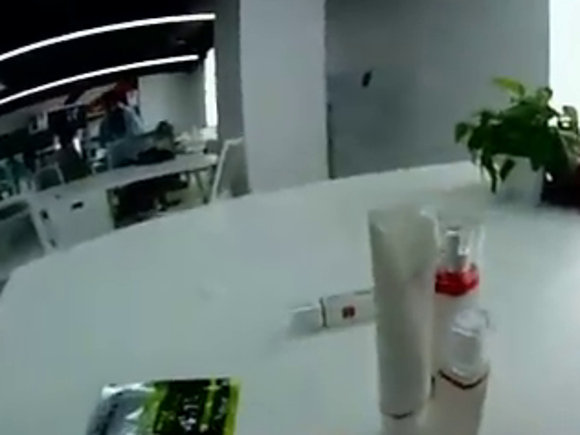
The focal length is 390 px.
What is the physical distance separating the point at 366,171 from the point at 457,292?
3578 millimetres

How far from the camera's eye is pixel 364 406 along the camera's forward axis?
305 mm

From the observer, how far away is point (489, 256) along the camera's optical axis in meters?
0.593

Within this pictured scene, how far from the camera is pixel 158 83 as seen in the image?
5.230m

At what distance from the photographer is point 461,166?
60.59 inches

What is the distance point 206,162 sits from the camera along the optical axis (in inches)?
103.89

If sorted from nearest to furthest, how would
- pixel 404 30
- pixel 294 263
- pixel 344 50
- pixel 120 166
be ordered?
pixel 294 263 → pixel 404 30 → pixel 120 166 → pixel 344 50

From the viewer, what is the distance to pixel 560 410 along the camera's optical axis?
24.5cm

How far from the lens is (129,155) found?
3.348 metres

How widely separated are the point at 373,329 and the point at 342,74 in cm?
371.6

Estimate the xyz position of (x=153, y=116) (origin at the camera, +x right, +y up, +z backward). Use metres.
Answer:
(-2.018, 1.498, -5.280)

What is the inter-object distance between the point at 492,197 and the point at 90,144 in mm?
4474

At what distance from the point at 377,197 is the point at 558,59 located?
1.969 metres

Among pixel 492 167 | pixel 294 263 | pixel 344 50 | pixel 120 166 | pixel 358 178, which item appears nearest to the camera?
pixel 294 263

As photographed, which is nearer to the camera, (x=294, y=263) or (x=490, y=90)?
(x=294, y=263)

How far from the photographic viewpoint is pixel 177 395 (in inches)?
13.72

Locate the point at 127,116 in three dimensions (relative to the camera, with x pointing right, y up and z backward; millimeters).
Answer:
(-1836, 1165, -3971)

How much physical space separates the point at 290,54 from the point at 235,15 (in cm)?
55.7

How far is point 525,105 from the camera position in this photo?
2.943 ft

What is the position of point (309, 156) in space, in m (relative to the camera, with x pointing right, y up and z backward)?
(0.145, 0.501, -3.204)

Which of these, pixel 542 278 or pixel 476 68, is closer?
pixel 542 278

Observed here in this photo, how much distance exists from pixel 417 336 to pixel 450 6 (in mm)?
3132
